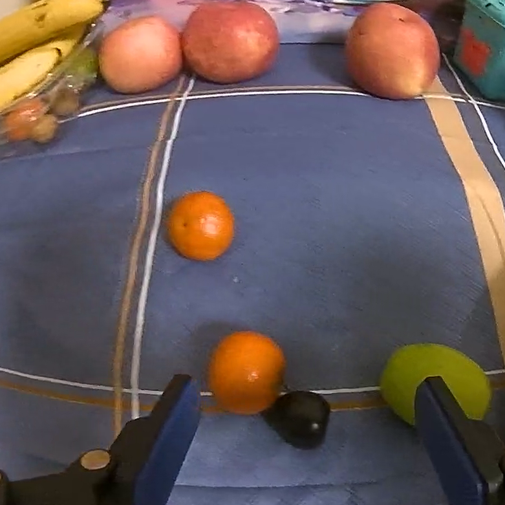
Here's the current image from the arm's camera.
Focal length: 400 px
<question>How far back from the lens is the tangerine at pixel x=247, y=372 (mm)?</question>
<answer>Roughly 158 millimeters.</answer>
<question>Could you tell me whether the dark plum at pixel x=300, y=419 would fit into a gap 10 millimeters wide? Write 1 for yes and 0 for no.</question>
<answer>0</answer>
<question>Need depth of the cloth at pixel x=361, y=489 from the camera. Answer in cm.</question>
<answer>Roughly 16.0 centimeters.</answer>
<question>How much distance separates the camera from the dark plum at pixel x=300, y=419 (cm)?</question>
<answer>Roughly 15.8 centimeters.</answer>
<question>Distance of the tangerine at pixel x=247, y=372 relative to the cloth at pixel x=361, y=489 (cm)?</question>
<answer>Roughly 7.6 centimeters.</answer>
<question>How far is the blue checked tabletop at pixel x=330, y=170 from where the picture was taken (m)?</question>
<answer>Roughly 0.245 meters.</answer>
